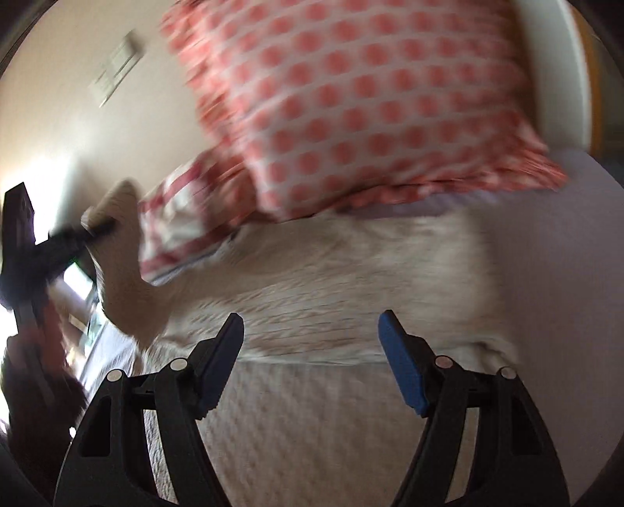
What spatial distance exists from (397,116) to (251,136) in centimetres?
17.9

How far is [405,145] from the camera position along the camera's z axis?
0.24 meters

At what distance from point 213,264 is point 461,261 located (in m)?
0.35

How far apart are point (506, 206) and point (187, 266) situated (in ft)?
1.65

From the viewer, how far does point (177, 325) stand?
304 millimetres

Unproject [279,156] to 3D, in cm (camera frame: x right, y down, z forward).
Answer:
(-3.5, -12.5, 27.7)

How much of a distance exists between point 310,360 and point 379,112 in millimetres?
264

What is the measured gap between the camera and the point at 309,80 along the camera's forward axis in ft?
0.71

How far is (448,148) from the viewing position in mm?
233

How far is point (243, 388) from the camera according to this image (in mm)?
199

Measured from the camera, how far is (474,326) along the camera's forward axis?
0.482 feet

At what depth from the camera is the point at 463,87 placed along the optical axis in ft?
0.59

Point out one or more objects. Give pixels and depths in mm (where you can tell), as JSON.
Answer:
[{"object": "checked pillow", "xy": [179, 234], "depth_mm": 365}, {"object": "switch plate", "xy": [115, 74]}, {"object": "wall", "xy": [51, 129]}, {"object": "lilac bedcover", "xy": [558, 273]}, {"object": "sleeve", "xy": [121, 265]}, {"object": "sweater", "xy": [320, 273], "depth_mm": 263}]

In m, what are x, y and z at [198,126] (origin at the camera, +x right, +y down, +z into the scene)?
(-0.217, -0.259, 0.388)

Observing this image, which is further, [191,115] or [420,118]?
[191,115]

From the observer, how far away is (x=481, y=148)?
222mm

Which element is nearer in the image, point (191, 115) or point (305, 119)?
point (305, 119)

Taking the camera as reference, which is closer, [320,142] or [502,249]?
[502,249]
